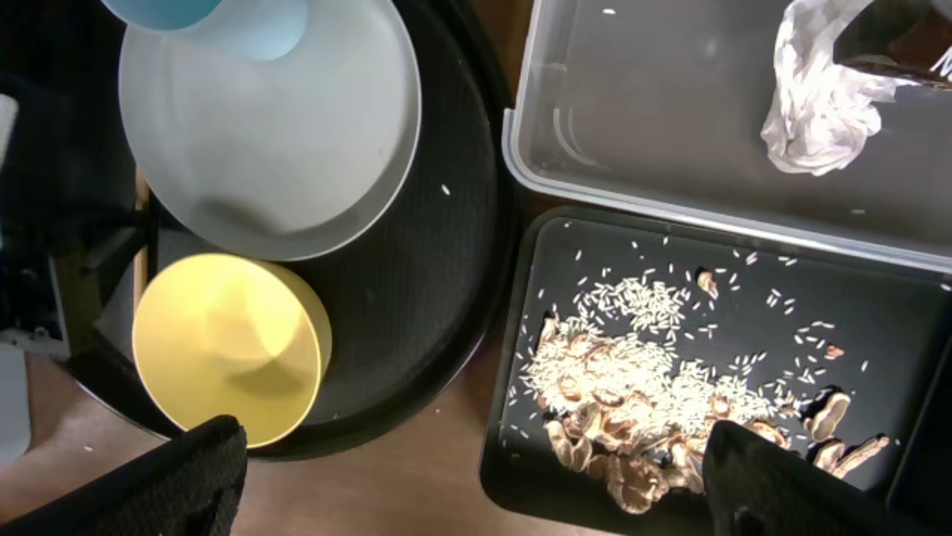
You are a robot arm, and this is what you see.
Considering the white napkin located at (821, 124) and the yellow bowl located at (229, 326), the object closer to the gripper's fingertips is the white napkin.
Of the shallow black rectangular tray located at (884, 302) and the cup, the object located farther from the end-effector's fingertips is the shallow black rectangular tray.
